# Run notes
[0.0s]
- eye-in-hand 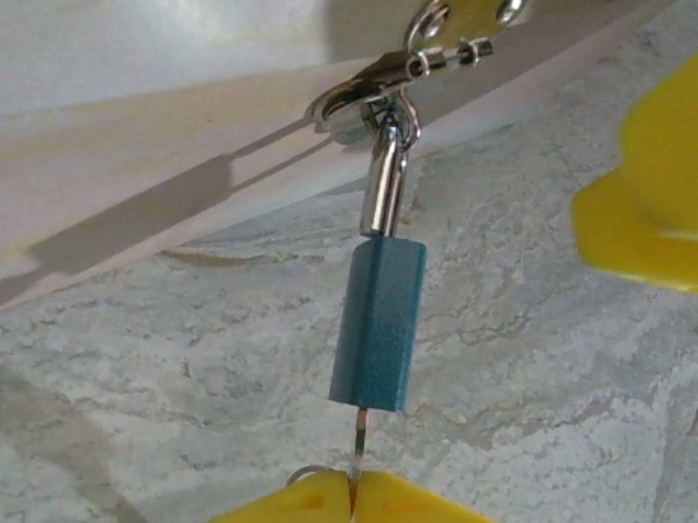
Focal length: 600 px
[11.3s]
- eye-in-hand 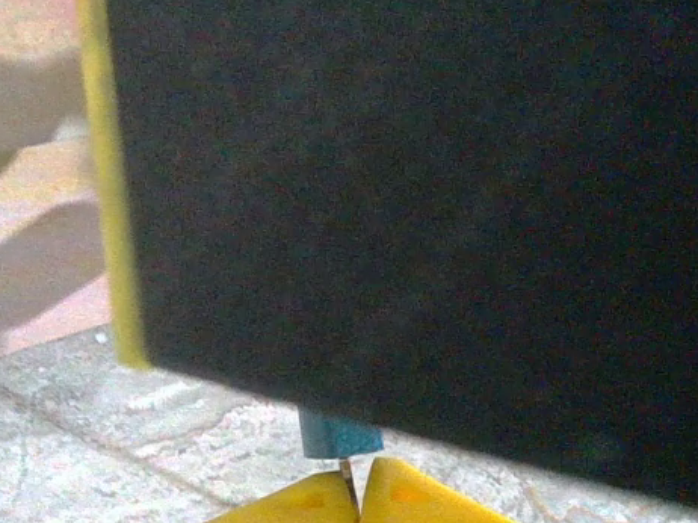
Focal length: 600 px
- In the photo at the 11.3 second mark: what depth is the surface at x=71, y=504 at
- 0.124 m
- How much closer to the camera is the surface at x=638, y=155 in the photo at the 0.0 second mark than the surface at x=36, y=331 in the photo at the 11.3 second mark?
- 0.070 m
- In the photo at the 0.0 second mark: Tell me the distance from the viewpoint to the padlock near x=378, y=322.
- 0.083 m
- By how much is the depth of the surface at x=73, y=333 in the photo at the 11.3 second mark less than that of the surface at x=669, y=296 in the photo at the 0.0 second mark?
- 0.068 m
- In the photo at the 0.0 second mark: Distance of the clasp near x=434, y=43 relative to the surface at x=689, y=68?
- 0.032 m
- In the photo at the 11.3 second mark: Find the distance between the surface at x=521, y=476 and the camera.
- 0.141 m
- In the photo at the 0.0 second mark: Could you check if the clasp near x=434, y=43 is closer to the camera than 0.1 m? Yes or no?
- yes
